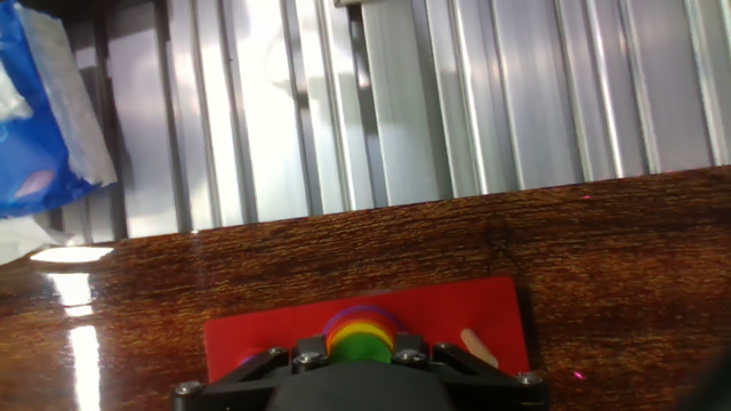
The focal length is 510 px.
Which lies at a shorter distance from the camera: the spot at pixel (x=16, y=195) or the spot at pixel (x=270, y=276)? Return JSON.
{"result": "spot at pixel (x=16, y=195)"}
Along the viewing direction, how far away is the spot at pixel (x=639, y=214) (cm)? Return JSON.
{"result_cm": 29.5}
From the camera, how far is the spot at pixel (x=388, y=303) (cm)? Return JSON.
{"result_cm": 28.9}
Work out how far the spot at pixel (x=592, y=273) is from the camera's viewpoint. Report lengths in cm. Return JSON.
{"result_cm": 29.4}
